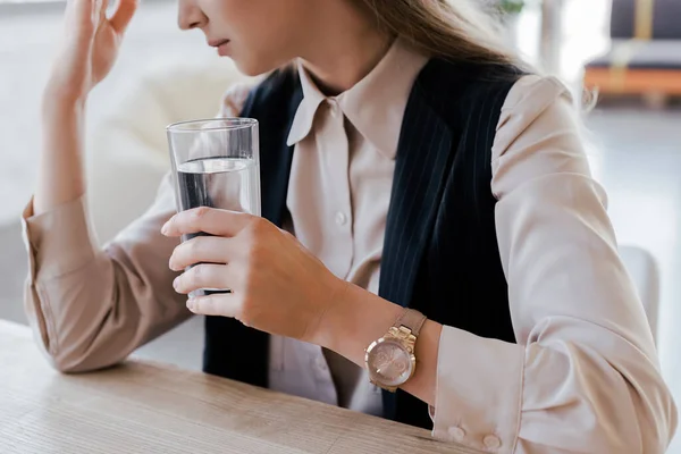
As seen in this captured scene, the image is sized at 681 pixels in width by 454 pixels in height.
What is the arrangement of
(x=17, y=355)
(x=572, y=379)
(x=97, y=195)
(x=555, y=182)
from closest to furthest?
(x=572, y=379) < (x=555, y=182) < (x=17, y=355) < (x=97, y=195)

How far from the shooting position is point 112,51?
4.20ft

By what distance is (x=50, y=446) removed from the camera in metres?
0.89

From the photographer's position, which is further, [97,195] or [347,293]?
[97,195]

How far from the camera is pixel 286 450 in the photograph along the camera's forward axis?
871mm

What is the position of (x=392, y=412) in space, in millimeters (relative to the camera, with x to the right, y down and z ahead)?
(77, 277, 1194)

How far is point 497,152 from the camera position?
109 centimetres

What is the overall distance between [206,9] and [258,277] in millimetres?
444

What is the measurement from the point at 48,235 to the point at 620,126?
19.2ft

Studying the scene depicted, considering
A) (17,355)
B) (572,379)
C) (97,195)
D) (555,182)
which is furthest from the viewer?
(97,195)

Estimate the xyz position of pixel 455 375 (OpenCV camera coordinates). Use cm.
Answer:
(13, 16, 88)

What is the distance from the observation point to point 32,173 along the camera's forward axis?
2119 mm

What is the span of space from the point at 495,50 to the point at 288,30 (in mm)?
337

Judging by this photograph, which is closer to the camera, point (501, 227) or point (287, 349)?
point (501, 227)

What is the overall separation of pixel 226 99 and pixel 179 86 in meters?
0.68

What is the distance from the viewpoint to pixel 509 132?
1.09 metres

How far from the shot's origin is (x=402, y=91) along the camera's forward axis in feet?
4.09

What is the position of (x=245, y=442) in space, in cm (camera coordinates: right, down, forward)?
(-11, 24, 89)

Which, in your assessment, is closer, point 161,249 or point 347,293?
point 347,293

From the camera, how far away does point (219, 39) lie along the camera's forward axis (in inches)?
43.9

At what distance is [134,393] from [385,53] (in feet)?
2.15

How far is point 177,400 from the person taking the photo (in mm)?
1005

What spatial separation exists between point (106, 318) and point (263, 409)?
41 centimetres
